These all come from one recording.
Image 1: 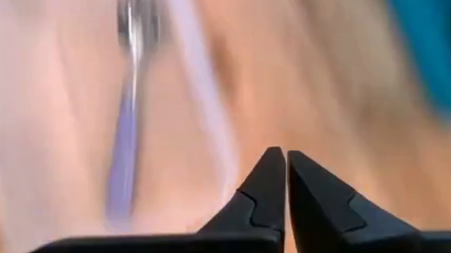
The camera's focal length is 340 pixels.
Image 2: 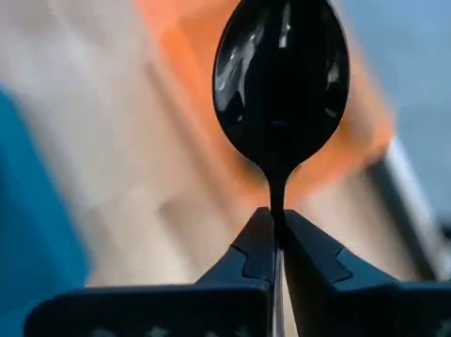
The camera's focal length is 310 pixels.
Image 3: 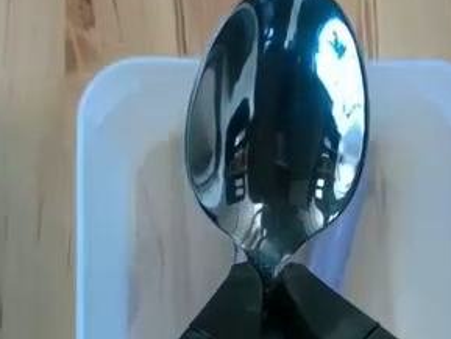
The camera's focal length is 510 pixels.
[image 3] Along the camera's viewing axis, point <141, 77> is 8.5 inches out.
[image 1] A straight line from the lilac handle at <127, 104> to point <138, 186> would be 2.3 inches long.
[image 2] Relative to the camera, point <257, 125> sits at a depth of 3.7 inches.
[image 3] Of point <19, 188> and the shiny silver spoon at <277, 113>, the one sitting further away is point <19, 188>.
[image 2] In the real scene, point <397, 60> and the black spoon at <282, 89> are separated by 51.0 inches, point to point.
